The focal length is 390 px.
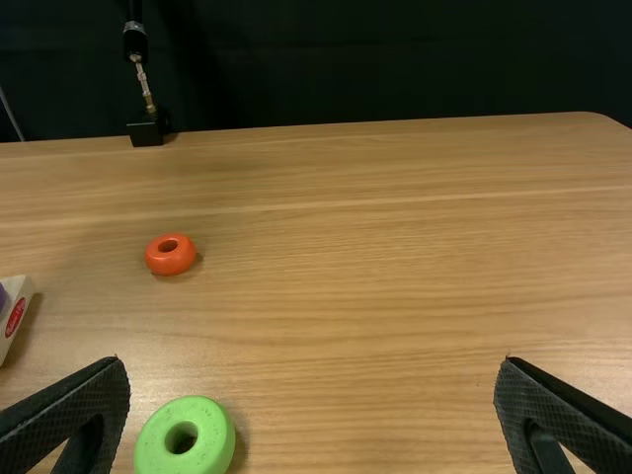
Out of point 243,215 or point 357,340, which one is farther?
point 243,215

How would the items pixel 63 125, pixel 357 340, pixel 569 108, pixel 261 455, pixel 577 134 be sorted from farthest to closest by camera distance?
pixel 63 125
pixel 569 108
pixel 577 134
pixel 357 340
pixel 261 455

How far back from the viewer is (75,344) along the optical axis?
0.926 ft

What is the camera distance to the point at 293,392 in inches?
9.61

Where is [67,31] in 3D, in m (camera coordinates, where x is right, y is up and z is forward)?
(-0.406, 0.349, 0.636)

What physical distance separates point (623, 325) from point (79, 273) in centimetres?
44.3

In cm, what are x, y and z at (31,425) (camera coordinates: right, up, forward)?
(-4.7, -3.2, 6.5)

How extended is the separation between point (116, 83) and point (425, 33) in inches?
21.28

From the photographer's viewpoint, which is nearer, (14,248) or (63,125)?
(14,248)

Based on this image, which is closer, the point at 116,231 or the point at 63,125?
the point at 116,231

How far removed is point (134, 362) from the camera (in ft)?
0.876

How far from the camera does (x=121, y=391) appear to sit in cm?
9.4

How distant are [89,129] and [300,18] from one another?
1.482 ft

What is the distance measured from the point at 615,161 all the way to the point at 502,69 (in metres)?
0.264

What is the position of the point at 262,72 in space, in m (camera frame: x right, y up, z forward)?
(-0.082, 0.288, 0.660)

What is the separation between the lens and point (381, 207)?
0.407m

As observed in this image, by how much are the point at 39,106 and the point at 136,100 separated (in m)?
0.190

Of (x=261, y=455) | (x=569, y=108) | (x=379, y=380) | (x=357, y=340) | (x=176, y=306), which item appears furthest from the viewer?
(x=569, y=108)

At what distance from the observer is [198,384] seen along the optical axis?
25.1 cm

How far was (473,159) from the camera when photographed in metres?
0.484

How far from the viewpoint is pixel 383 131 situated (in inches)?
22.34

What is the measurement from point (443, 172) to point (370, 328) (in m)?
0.260

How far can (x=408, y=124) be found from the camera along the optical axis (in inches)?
23.00
